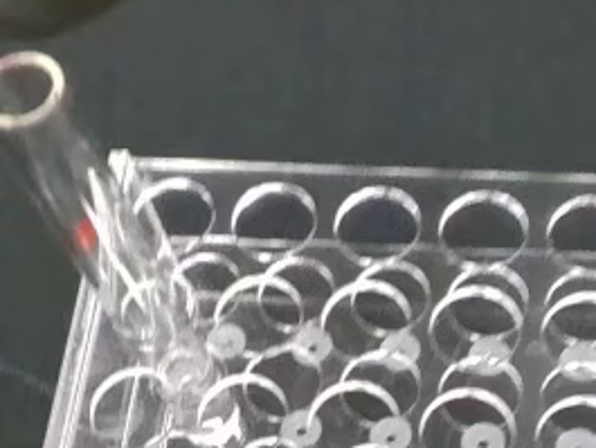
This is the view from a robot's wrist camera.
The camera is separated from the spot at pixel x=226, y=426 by 36.1cm.
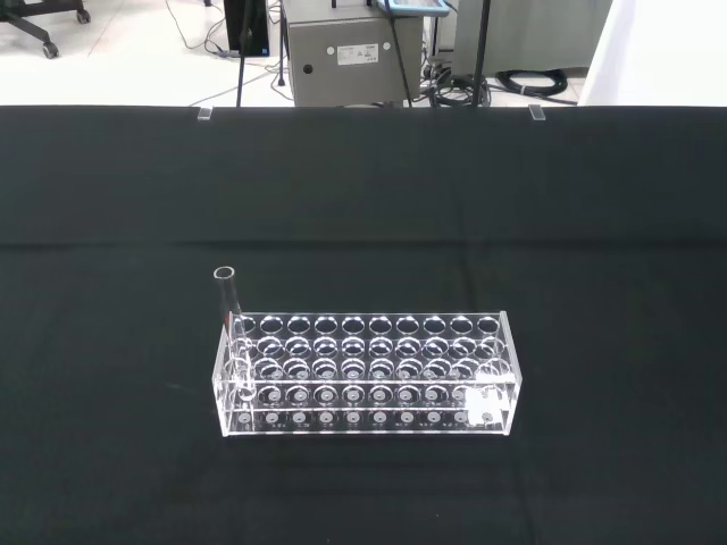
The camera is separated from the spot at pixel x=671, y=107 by 108.8cm.
